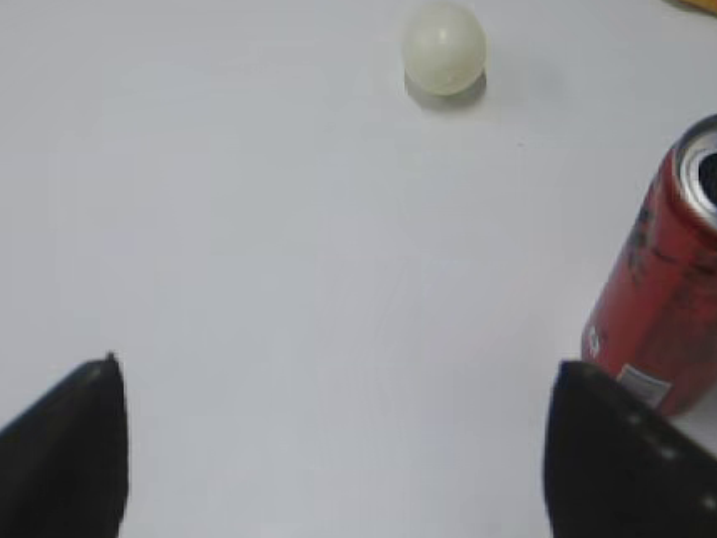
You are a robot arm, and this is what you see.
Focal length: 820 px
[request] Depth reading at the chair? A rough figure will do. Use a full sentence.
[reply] I can't tell, because I don't see any chair.
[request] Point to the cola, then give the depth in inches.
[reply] (x=707, y=263), 11 in
